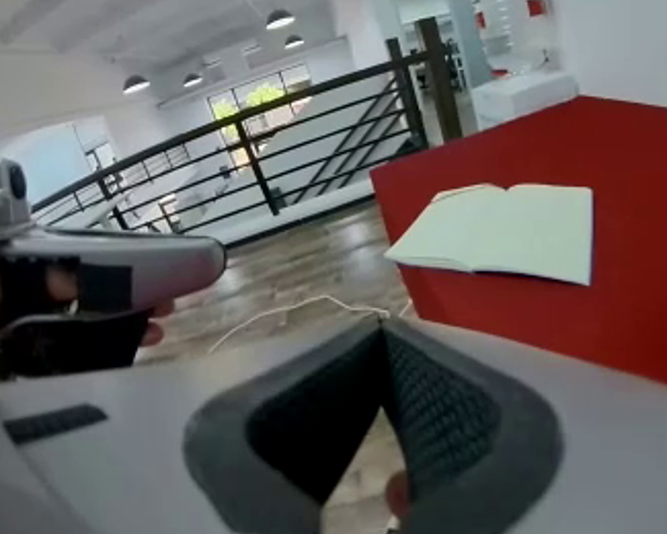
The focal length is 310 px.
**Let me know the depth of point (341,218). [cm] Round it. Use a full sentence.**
The distance from the camera to point (341,218) is 252 cm.

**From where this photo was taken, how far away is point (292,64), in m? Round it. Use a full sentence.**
In this image, the depth of point (292,64) is roughly 5.45 m.

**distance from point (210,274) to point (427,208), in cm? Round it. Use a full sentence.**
Measured in 3D, the distance from point (210,274) to point (427,208) is 49 cm.

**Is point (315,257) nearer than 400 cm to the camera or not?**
yes

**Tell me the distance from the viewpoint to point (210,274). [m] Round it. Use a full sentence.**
From the lens, point (210,274) is about 0.15 m away.

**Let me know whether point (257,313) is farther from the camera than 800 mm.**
yes

